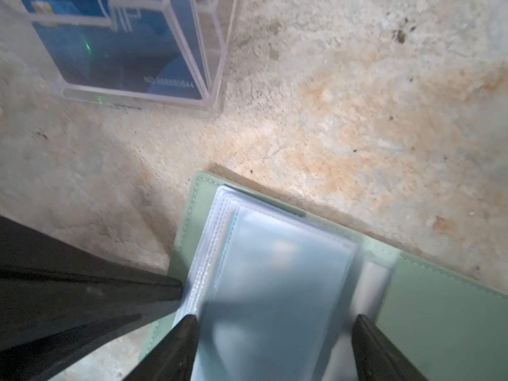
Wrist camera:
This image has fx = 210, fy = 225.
In the left-right direction, the mint-green wallet-style card holder at pixel x=448, y=320 is displaced from the claw by 3.0 in right.
Looking through the camera, the mint-green wallet-style card holder at pixel x=448, y=320 is about 3.5 in away.
